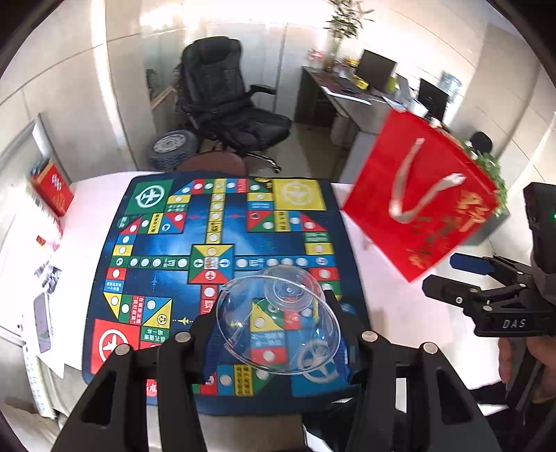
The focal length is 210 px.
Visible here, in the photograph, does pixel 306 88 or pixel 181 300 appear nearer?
pixel 181 300

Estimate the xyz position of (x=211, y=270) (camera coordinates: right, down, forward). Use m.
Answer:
(-0.124, 0.058, 0.407)

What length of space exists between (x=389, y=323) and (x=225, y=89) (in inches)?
69.50

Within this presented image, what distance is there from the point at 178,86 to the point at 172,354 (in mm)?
1985

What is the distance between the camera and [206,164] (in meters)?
0.83

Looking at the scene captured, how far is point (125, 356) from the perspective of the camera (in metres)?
0.06

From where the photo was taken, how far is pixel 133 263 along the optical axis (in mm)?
396

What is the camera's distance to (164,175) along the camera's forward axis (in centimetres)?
54.8

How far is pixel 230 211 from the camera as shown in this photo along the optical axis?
49.2 centimetres

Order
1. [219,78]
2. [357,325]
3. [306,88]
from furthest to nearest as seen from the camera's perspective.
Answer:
[306,88] > [219,78] > [357,325]

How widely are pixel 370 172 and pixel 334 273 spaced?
22.9 cm

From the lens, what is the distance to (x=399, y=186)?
0.35 m

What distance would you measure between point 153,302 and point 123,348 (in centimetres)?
34.9

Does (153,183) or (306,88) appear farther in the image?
(306,88)

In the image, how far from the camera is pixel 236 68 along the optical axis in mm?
1262

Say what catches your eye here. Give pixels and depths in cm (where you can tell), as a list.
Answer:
- white table (386,296): 41.0 cm
- clear plastic dome (278,318)
- flight-chess mat (222,264): 41.8 cm
- small red box (52,189)
- red gift bag (422,198)

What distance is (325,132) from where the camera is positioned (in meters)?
2.25

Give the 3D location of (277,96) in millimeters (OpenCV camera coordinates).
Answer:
(37, -1628, 2021)
